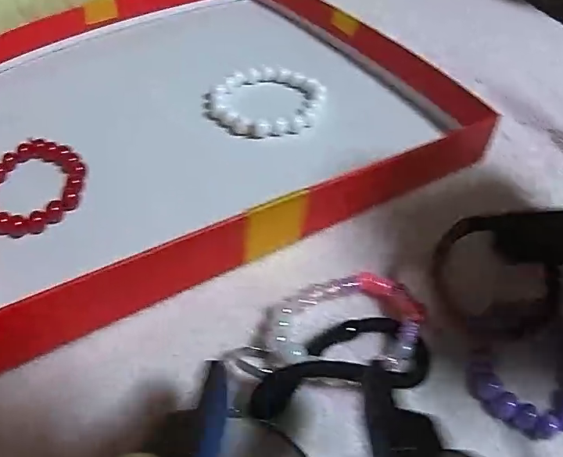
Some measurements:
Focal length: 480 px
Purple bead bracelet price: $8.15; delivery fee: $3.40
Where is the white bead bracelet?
Inside the red-edged tray
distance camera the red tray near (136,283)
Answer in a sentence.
From where the picture was taken, the red tray near (136,283) is about 163 mm away.
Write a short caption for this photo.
Gripper reaching for colorful bracelets
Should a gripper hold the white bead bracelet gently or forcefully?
Gently
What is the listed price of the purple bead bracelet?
The purple bead bracelet is listed at $8.15.
